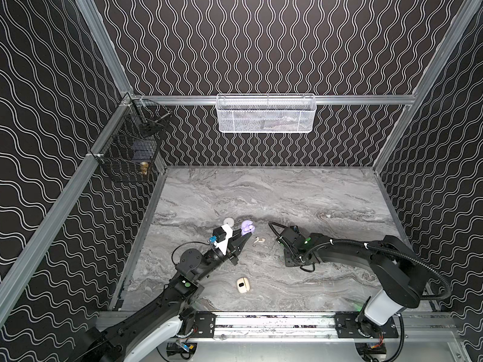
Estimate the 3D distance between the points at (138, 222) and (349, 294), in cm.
94.5
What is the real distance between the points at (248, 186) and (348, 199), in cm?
49.9
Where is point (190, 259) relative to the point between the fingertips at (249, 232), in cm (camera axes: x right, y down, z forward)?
-14.9, 4.5, -13.5
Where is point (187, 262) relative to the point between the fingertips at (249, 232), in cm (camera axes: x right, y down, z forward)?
-15.3, 5.1, -13.8
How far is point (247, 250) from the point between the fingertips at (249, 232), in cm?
23.7
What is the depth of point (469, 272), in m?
0.70
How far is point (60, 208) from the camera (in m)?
0.59
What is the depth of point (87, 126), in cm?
72.1
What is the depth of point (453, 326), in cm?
77.1
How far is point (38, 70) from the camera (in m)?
0.55
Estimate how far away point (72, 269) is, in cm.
65.6
